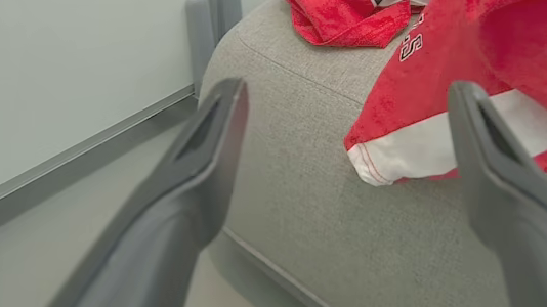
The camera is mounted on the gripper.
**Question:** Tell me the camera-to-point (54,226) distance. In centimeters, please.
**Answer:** 71.3

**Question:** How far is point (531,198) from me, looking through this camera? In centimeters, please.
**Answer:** 7.2

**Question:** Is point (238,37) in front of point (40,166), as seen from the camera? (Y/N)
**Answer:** Y

